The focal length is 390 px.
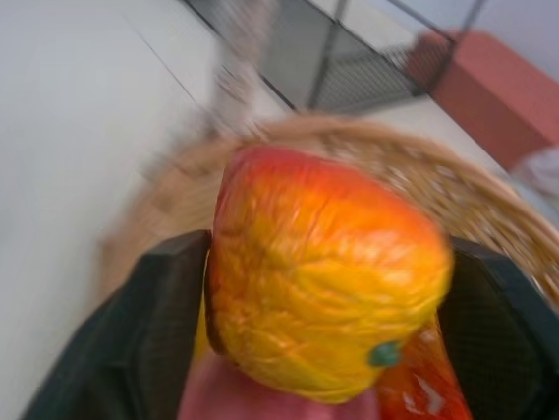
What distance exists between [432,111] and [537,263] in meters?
0.31

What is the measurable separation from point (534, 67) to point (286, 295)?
54.4cm

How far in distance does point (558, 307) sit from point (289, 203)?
0.587ft

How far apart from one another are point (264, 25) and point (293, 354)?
0.372 feet

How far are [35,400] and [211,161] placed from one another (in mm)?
122

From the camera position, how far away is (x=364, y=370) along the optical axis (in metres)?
0.08

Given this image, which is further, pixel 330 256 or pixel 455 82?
pixel 455 82

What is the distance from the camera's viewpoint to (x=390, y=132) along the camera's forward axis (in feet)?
0.68

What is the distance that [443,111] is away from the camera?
0.47 metres

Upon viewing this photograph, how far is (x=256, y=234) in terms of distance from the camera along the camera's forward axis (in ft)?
0.25

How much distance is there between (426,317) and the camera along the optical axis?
7.8 centimetres

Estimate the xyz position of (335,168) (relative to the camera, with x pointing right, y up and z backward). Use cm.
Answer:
(1.2, 0.9, -8.6)

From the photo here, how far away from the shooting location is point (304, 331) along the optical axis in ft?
0.24

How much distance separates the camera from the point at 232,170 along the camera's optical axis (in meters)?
0.10

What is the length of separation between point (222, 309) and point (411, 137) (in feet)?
0.53

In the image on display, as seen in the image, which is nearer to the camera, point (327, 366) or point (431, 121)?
point (327, 366)

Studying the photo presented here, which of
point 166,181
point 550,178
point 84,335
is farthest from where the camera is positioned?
point 550,178

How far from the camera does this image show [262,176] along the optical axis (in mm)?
82

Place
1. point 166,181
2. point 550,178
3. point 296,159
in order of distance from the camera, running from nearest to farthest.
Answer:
point 296,159 → point 166,181 → point 550,178

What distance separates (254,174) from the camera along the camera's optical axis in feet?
0.28

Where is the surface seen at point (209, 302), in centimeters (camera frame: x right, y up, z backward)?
(-1.6, -2.1, -8.8)

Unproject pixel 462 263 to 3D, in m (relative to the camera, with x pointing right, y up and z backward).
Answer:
(0.039, -0.011, -0.081)
